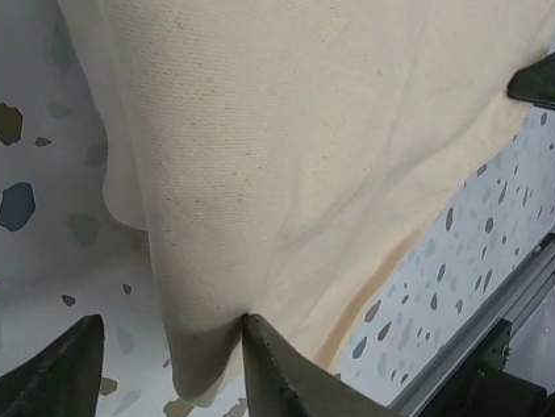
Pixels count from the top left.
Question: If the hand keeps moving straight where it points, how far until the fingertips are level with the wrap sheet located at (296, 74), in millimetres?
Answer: roughly 35 millimetres

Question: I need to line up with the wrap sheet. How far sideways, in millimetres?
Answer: right: 32 millimetres

